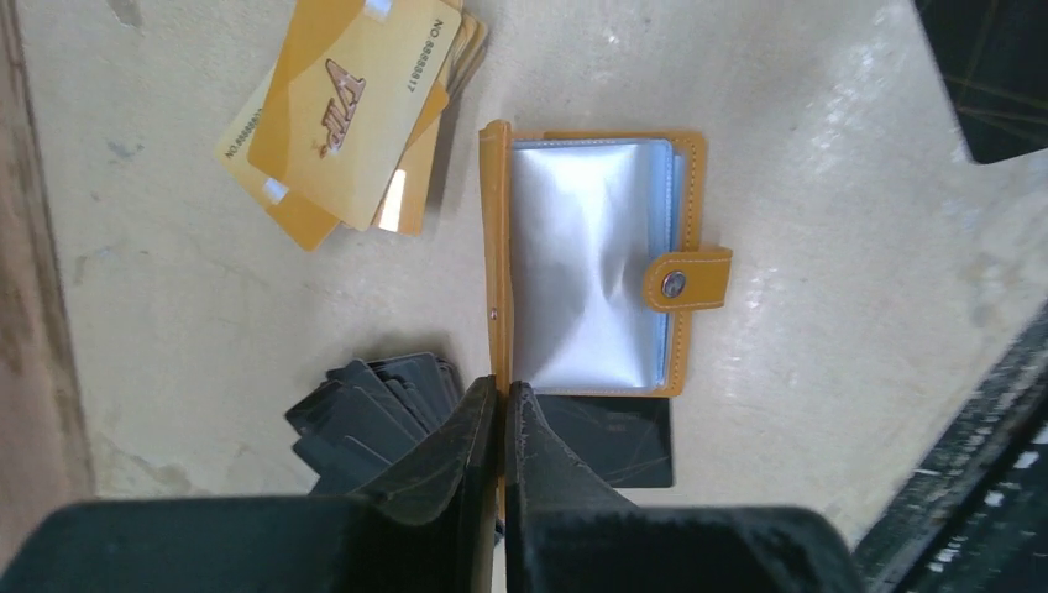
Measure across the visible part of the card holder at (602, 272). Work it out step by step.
Real size ≈ 9.6 cm
Edge pixels: (601, 395), (606, 132)
Apparent size = √((606 - 601)² + (395 - 132)²) = 263 px
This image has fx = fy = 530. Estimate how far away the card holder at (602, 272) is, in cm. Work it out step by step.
Distance from the camera = focal length · real size / apparent size = 530 · 9.6 / 263 = 19.3 cm
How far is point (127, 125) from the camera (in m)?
0.23
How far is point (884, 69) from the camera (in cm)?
17.5
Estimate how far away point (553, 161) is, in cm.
18.1
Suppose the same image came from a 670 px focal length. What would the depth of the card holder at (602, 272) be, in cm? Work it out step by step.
Distance from the camera = focal length · real size / apparent size = 670 · 9.6 / 263 = 24.5 cm
